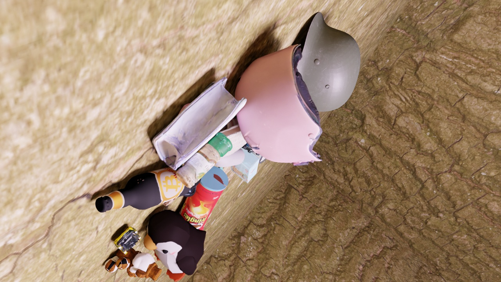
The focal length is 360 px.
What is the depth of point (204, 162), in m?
0.62
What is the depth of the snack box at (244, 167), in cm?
115.8
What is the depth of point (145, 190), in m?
0.58
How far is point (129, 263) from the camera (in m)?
0.77
